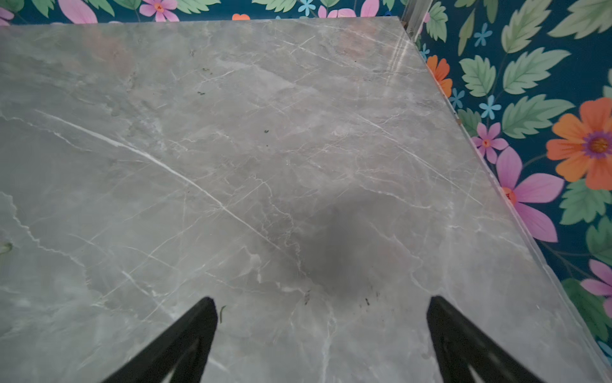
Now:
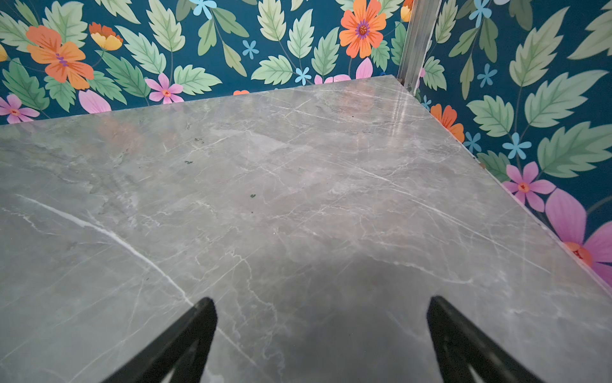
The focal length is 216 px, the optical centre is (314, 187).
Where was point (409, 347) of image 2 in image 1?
[381, 244]
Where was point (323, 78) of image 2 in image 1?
[327, 11]
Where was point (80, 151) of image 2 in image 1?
[83, 69]
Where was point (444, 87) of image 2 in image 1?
[443, 39]
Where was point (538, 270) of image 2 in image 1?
[475, 203]
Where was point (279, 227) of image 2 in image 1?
[291, 159]
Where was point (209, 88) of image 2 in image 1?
[207, 7]
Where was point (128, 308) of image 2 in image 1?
[179, 211]
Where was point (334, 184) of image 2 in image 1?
[336, 126]
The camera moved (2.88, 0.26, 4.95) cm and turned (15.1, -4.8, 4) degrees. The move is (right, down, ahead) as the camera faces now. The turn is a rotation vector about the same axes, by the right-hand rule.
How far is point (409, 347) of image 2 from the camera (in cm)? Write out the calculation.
Same point in image 1: (381, 244)
Lens distortion: small, but non-square pixels can throw off triangulation
Depth by eye ≈ 14.9 cm
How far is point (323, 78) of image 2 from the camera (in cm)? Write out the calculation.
Same point in image 1: (327, 11)
Lens distortion: small, but non-square pixels can throw off triangulation
Depth by eye ≈ 42.4 cm
